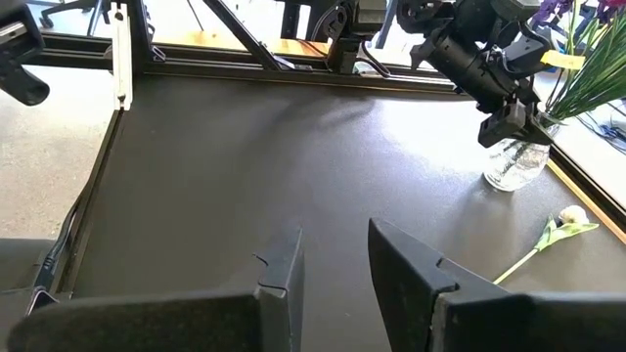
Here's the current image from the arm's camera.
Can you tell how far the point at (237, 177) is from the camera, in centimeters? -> 41.1 centimeters.
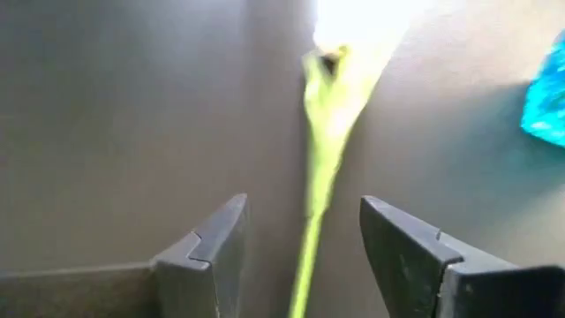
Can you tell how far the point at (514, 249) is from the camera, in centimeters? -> 13.3 centimeters.
